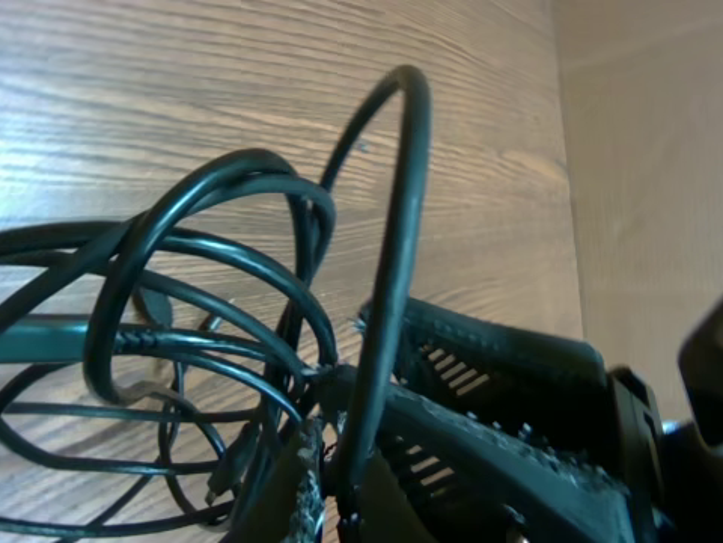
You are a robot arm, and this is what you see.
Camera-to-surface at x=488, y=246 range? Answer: approximately 62 centimetres
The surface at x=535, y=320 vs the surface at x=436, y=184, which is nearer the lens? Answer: the surface at x=436, y=184
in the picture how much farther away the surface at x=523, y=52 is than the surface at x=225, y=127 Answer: approximately 40 centimetres
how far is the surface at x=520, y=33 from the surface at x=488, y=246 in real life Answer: approximately 35 centimetres
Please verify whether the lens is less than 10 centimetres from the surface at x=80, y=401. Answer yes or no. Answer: no
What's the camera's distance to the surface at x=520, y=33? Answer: approximately 73 centimetres
